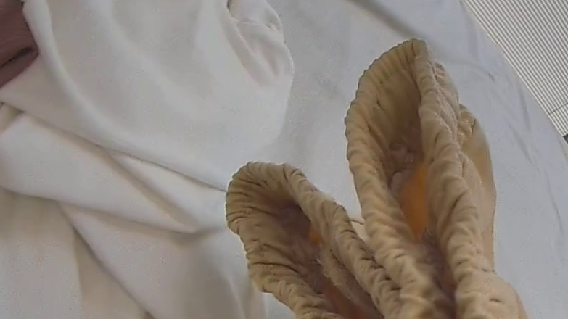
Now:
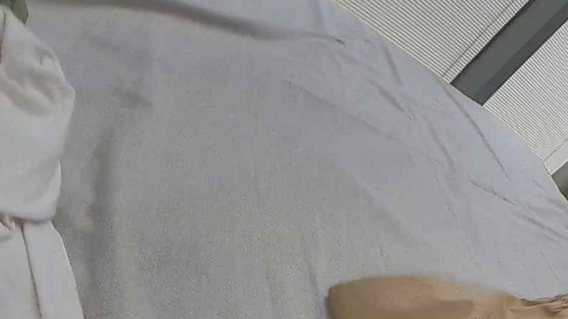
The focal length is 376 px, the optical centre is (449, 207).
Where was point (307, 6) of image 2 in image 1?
[465, 32]
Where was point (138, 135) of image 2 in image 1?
[333, 129]
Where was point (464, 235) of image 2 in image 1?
[561, 303]
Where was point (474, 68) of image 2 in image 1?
out of view
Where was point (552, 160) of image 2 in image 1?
out of view
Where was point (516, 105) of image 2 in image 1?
out of view
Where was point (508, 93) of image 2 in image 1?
out of view
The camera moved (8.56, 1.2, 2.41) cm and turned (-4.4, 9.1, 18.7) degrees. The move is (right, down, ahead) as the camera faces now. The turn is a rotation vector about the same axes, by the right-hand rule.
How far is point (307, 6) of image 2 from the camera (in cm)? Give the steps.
Same point in image 1: (465, 32)
Lens distortion: too large to triangulate
Depth ≈ 72.3 cm
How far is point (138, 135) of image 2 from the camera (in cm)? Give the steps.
Same point in image 1: (333, 129)
Lens distortion: too large to triangulate
Depth ≈ 22.9 cm
